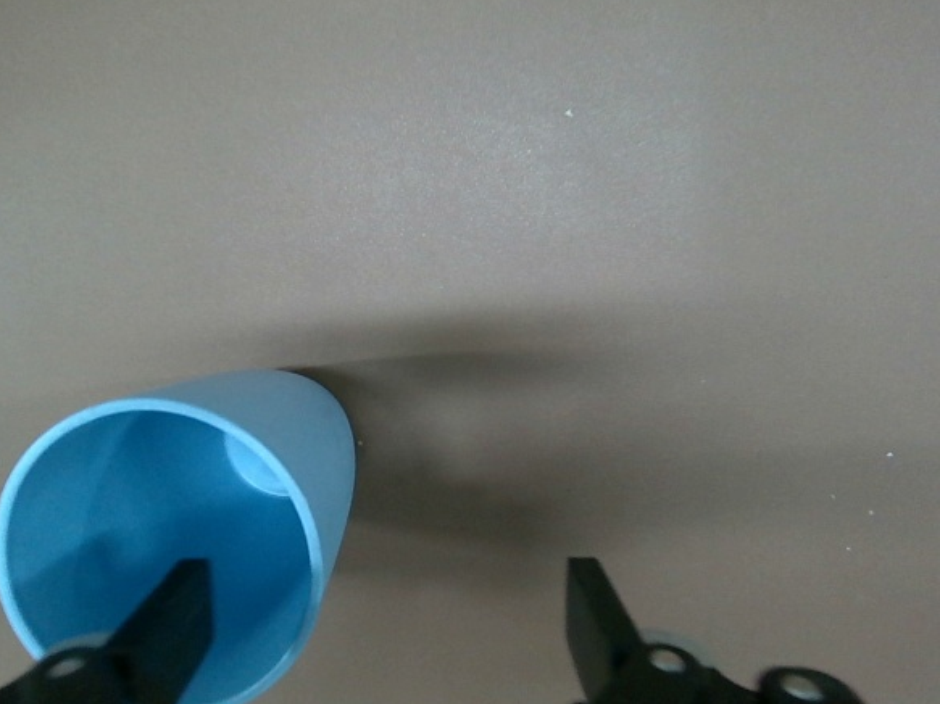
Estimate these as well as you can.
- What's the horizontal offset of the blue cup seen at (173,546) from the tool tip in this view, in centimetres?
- Left 7.3 cm.
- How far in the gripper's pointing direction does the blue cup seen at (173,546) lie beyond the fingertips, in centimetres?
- Roughly 3.8 cm.
